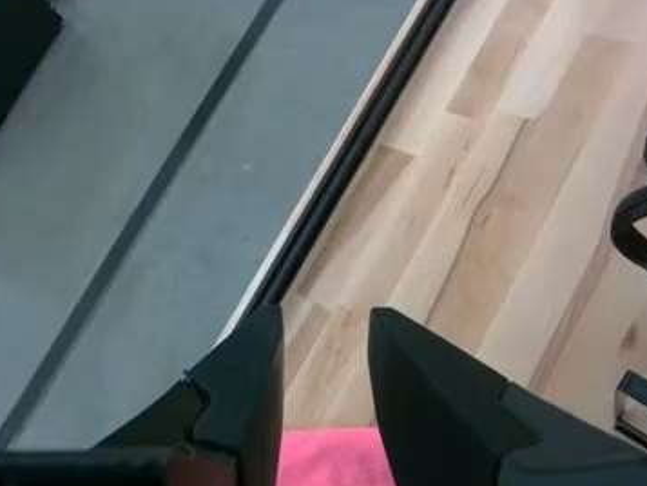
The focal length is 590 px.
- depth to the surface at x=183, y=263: 1756 mm
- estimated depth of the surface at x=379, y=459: 472 mm
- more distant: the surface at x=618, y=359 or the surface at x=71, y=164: the surface at x=71, y=164
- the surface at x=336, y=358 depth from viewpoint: 539 mm
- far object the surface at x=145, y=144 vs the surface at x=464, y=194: the surface at x=145, y=144
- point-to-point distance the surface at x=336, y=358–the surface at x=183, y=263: 1293 mm
